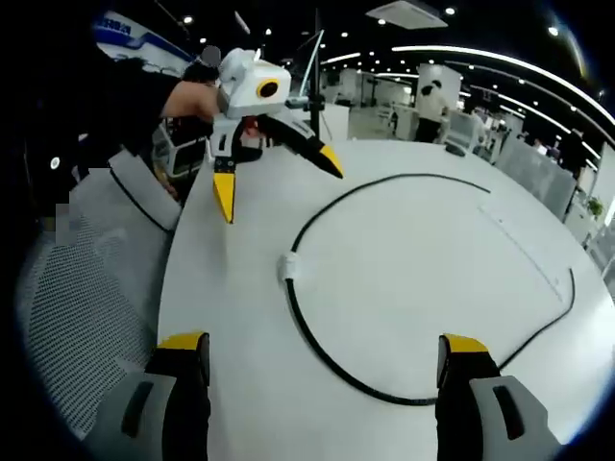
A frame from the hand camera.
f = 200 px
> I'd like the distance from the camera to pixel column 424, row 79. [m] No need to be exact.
3.05 m
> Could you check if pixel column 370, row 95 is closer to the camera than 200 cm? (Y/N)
N
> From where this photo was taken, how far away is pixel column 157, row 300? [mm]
191 mm
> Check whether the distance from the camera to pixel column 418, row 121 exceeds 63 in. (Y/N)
Y
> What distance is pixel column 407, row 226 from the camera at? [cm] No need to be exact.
29 cm
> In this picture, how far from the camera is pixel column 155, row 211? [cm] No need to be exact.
25 cm
